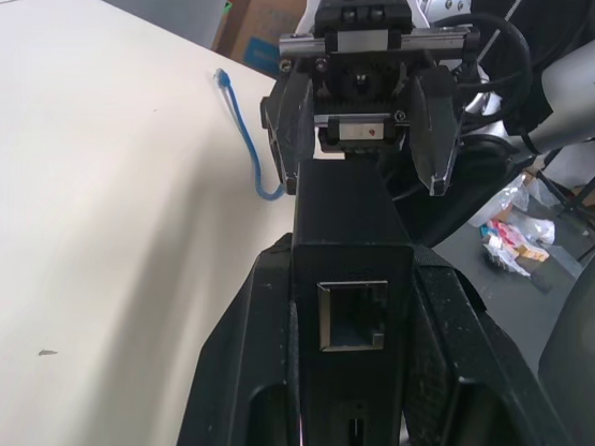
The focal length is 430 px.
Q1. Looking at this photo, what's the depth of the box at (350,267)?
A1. About 7.1 cm.

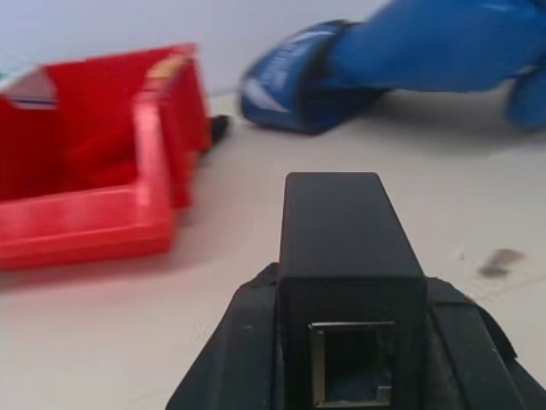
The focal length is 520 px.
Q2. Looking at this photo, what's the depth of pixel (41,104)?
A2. About 40.4 cm.

